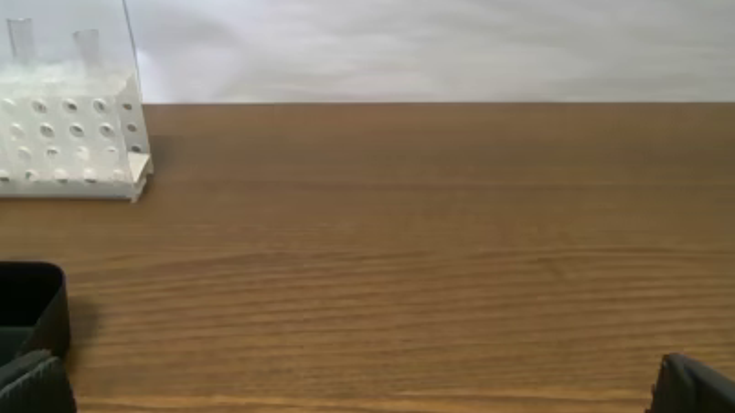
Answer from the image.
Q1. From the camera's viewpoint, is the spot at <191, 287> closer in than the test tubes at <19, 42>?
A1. Yes.

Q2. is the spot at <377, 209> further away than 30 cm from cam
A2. Yes.

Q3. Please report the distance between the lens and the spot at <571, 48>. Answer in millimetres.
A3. It's roughly 606 mm from the lens.

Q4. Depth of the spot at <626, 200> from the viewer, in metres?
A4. Around 0.474 m.

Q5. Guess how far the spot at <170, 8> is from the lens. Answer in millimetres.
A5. It's roughly 571 mm from the lens.

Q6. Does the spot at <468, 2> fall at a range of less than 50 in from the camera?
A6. Yes.

